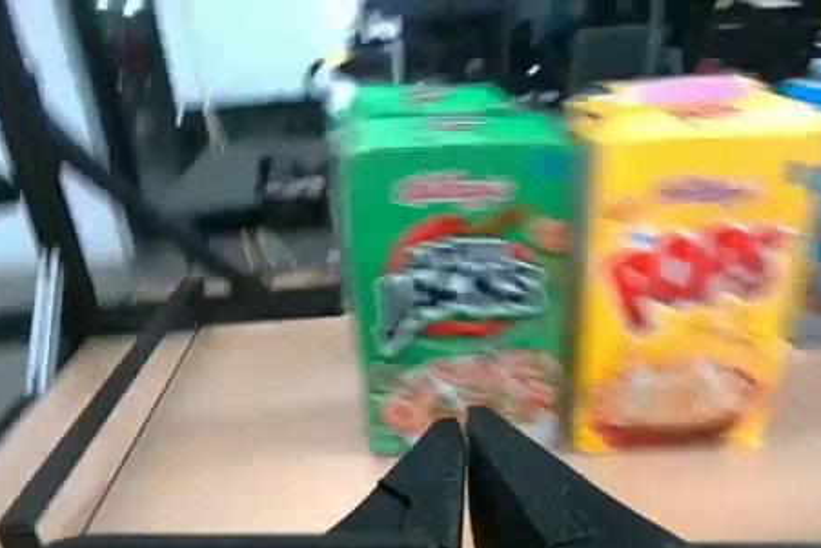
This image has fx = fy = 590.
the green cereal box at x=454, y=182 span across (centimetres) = 7.6
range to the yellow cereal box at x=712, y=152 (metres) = 0.183
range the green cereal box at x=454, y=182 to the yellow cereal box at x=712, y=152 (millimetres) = 82
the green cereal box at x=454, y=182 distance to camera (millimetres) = 191
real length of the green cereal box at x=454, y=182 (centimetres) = 10.8
